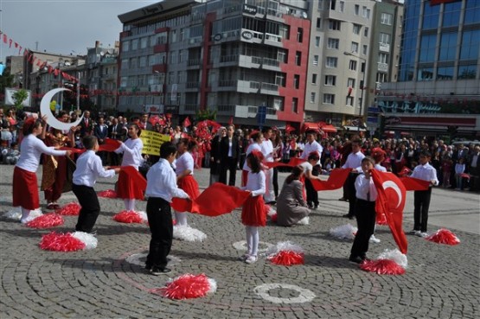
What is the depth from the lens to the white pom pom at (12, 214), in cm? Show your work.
Edge pixels: (3, 215), (21, 215)
Real size parallel to the image plane ≈ 35.1 cm
Size in the image = 21 - 3 = 18 px
Focal length ≈ 480 px
Distance = focal length × real size / size in the image = 480 × 35.1 / 18 = 936.0 cm
